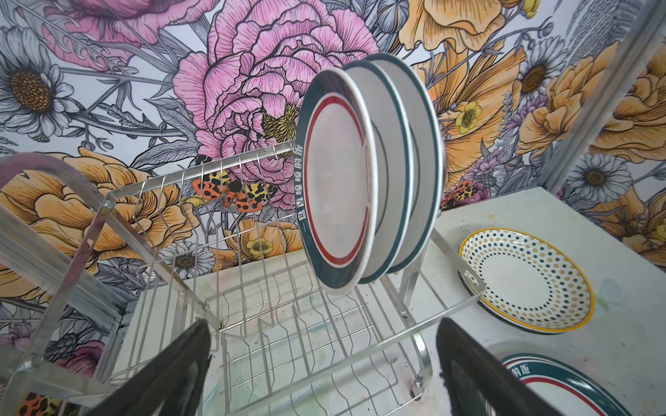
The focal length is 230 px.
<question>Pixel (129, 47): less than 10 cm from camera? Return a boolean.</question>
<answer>false</answer>
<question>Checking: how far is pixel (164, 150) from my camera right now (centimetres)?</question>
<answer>39 cm</answer>
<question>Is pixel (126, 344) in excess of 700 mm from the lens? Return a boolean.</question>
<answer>false</answer>
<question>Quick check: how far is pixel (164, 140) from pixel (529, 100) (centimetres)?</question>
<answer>73 cm</answer>
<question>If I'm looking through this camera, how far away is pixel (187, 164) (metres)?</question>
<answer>0.41 m</answer>
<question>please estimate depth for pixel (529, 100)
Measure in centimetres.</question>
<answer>51 cm</answer>
